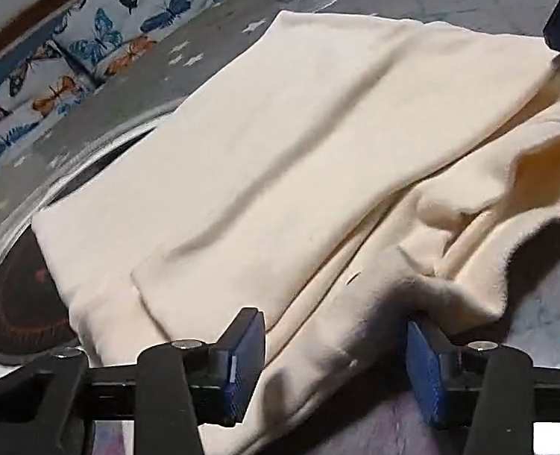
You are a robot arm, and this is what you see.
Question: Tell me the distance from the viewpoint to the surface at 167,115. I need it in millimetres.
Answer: Somewhere near 468 mm.

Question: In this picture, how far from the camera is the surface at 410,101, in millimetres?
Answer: The surface at 410,101 sits about 256 mm away.

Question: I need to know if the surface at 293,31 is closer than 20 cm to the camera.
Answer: nope

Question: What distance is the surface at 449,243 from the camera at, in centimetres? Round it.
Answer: Close to 19 cm.

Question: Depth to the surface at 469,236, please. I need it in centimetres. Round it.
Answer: About 17 cm from the camera.

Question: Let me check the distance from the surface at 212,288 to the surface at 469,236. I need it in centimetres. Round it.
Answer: Approximately 10 cm.

